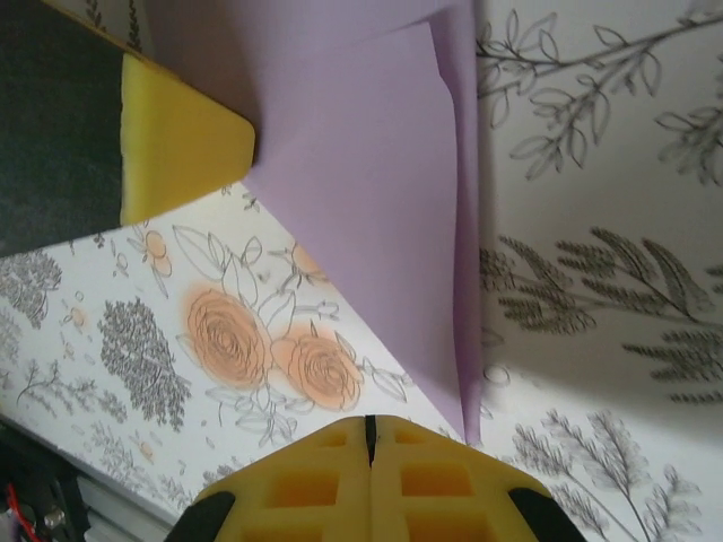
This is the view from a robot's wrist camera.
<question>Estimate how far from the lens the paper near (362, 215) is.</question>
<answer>11.5 cm</answer>
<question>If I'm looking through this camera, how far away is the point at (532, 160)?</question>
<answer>9.2 cm</answer>
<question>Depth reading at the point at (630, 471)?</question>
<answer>10.2 cm</answer>
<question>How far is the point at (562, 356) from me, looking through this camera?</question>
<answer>10.1 cm</answer>
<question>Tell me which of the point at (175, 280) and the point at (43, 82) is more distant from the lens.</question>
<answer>The point at (175, 280)</answer>
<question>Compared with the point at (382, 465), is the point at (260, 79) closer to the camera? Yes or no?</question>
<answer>No</answer>
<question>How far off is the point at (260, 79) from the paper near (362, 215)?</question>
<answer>4.6 cm</answer>
